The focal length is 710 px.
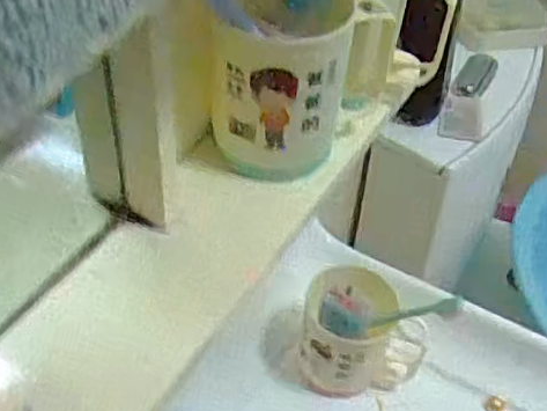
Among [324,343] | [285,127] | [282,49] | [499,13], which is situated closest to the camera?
[282,49]

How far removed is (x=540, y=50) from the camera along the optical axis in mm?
954

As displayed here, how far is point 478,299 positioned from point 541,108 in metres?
0.387

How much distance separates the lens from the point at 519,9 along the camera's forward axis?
0.935m

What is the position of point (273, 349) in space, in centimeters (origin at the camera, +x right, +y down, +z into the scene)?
(0.0, 13.3, 65.8)

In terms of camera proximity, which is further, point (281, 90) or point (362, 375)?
point (362, 375)

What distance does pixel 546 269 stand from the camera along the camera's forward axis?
3.650 feet

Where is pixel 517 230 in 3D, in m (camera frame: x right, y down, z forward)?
(0.372, 0.039, 1.093)

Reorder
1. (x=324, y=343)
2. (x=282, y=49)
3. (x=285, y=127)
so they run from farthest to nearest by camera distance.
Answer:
(x=324, y=343), (x=285, y=127), (x=282, y=49)

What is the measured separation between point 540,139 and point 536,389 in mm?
826

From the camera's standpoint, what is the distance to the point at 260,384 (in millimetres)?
639

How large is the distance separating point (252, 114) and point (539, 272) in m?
0.849

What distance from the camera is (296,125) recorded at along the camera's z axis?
1.341 ft

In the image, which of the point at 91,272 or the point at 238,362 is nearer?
the point at 91,272

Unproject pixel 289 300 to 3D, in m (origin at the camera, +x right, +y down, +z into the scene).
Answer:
(0.015, 0.088, 0.661)

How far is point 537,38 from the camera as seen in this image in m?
0.952

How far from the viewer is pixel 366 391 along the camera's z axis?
2.099 feet

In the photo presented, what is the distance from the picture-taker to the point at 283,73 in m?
0.381

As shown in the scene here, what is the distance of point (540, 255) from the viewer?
110.4 centimetres

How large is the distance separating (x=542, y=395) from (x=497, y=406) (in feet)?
0.130

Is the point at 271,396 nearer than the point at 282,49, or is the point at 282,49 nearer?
the point at 282,49

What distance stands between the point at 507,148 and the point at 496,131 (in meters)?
0.059

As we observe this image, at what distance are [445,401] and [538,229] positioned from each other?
0.530 metres
